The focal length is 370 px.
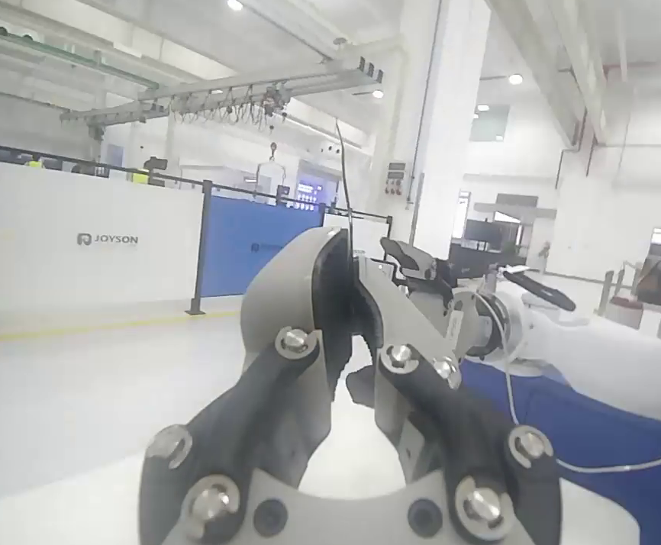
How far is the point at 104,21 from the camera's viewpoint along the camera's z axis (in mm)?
4636

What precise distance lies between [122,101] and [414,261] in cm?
682.6

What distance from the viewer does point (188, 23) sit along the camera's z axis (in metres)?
4.947

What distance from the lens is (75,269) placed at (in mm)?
2632

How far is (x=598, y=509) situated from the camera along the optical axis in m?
0.513

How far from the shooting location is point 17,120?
4.735 meters

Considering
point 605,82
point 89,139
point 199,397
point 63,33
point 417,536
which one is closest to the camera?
point 417,536

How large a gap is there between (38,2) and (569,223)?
8780 millimetres

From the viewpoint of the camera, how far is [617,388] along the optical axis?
0.374m

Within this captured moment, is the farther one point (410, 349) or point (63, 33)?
point (63, 33)

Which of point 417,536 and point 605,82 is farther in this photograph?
point 605,82

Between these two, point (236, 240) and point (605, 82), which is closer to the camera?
point (236, 240)

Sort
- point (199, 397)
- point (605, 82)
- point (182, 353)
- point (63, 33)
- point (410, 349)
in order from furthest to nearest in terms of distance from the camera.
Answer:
point (605, 82) → point (63, 33) → point (182, 353) → point (199, 397) → point (410, 349)

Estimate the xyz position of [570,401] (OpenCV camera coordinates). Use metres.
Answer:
(0.440, 0.238, 0.632)

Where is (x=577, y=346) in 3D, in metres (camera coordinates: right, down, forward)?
(0.265, 0.080, 0.371)

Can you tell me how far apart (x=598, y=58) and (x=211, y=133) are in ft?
22.729

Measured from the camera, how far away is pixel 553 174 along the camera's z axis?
6.869m

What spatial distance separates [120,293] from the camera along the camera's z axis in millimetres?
2871

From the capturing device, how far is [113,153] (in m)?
5.528

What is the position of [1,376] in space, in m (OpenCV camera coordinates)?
(-1.689, 0.535, 1.892)

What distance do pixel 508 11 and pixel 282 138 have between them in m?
4.095

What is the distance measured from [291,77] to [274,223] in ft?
9.007

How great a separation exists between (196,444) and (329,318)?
0.165 ft
